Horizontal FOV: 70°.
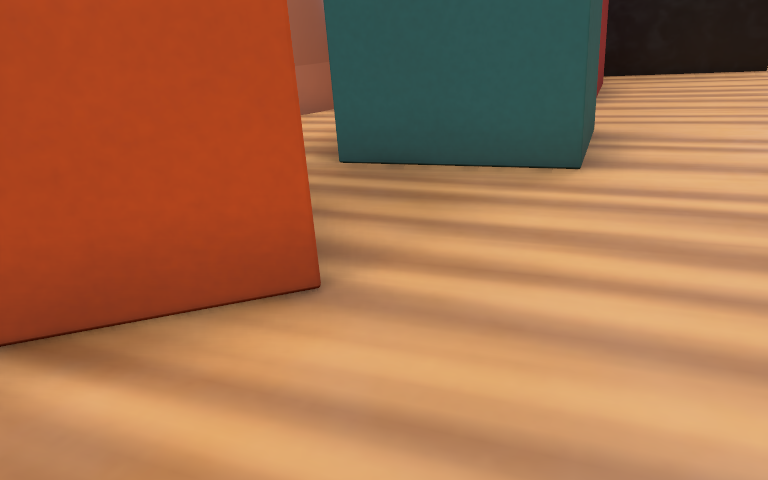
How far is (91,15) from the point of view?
170 millimetres

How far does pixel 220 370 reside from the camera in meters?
0.171

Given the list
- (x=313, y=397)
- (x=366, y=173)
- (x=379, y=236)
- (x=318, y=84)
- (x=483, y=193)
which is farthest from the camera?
(x=318, y=84)

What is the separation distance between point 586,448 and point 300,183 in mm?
129

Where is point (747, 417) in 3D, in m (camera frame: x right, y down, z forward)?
(0.089, 0.044, 0.136)

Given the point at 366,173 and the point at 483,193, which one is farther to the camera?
the point at 366,173

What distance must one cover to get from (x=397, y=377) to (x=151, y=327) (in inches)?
3.82

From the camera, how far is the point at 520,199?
314mm

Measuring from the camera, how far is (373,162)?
16.62 inches

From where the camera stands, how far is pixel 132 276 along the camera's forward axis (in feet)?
0.652

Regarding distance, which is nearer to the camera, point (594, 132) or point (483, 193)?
point (483, 193)

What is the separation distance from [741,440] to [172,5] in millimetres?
198

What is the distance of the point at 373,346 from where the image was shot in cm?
17.8

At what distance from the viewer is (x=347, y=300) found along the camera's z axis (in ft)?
0.690

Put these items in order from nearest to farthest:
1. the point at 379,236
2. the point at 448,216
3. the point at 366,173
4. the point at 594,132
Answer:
the point at 379,236 → the point at 448,216 → the point at 366,173 → the point at 594,132

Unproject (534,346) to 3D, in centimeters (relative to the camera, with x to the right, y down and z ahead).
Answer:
(4.7, 3.3, 17.2)

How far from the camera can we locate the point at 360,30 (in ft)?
1.278

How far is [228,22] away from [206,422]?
124mm

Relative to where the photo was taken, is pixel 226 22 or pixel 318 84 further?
pixel 318 84

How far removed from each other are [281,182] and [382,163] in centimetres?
22.3

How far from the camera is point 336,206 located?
32.6cm

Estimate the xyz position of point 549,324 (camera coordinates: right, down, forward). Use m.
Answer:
(0.055, 0.028, 0.184)

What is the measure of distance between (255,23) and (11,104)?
0.080 meters
